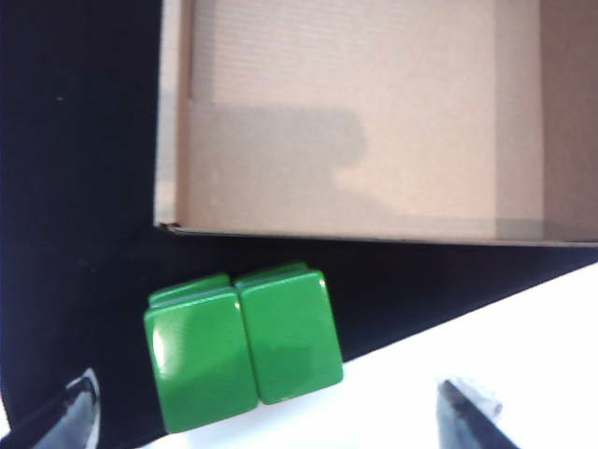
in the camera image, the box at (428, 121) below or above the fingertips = above
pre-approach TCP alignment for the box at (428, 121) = 71 mm right, 19 mm up
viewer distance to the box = 223 mm
